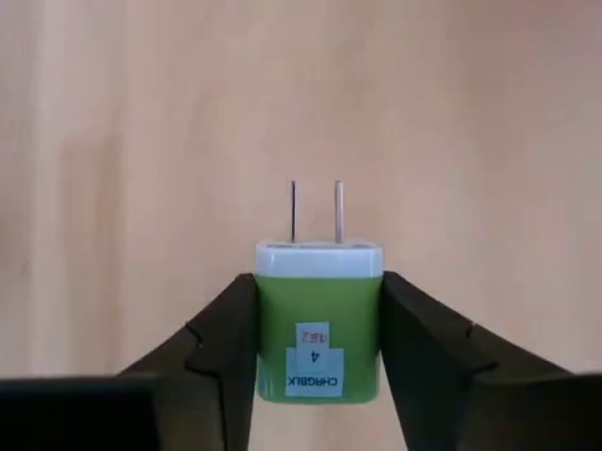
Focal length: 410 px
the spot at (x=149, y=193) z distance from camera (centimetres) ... 20.8
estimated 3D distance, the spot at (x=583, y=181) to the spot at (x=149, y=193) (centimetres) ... 22.8
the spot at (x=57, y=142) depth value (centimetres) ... 20.8
